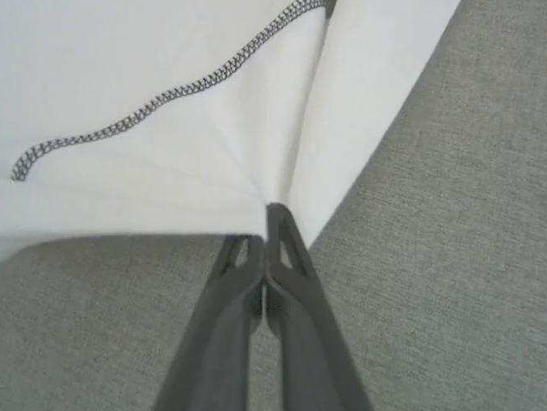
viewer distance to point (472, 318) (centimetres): 16
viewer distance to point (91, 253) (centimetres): 19
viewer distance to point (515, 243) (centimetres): 17
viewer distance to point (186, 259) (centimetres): 18
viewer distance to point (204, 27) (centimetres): 21
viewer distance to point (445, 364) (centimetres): 16
